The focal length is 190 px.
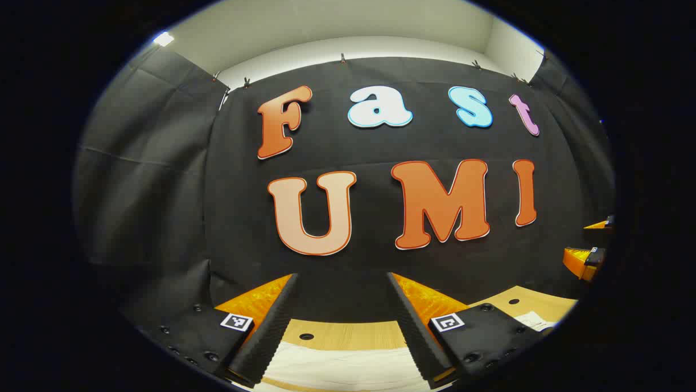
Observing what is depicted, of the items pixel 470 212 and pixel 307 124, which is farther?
pixel 307 124

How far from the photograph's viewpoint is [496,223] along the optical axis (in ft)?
1.512

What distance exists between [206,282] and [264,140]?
29.53 inches

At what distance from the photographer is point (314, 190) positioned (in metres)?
0.635

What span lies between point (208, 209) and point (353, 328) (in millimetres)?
835

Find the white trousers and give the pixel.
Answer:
(343, 367)

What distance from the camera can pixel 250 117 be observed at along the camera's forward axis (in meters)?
0.718

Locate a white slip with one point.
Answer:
[534,320]

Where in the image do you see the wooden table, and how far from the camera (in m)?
[343, 333], 0.532 m

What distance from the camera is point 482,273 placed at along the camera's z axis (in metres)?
0.468

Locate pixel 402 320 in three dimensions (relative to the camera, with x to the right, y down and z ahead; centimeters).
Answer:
(3.6, 9.1, 8.8)

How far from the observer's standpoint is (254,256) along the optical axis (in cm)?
62.7

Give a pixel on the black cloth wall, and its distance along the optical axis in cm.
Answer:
(377,273), 58.7 cm

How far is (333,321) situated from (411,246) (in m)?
0.519

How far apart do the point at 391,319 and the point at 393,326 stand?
42 mm

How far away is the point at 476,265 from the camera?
1.561 ft

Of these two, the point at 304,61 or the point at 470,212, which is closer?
the point at 470,212

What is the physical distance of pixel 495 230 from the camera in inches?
18.04

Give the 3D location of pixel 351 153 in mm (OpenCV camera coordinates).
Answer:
(15, -169, 623)

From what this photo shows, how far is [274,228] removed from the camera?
0.643m
